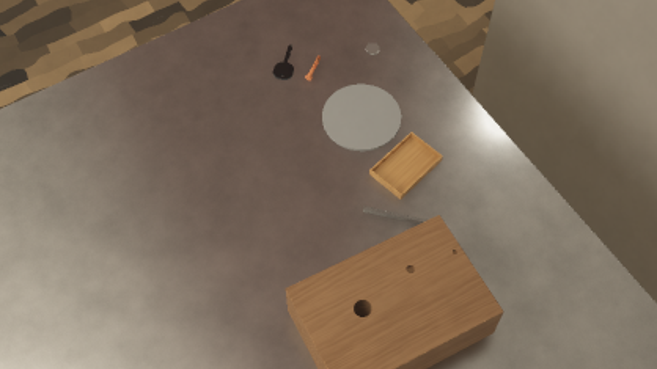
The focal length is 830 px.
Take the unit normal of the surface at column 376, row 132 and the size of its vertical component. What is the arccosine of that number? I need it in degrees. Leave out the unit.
0

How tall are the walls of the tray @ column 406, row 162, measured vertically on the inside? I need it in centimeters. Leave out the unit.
0.8

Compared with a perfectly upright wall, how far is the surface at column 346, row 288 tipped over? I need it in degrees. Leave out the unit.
90

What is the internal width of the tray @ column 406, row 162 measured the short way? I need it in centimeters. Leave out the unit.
4.5

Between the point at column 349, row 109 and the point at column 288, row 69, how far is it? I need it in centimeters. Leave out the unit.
9.7

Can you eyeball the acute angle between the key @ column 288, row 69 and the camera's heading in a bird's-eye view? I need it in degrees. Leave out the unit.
12

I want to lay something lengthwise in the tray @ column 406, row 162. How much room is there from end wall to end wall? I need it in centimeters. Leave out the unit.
6.9

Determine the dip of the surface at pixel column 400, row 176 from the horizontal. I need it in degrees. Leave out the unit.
1

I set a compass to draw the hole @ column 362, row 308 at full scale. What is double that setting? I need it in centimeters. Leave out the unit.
1.8

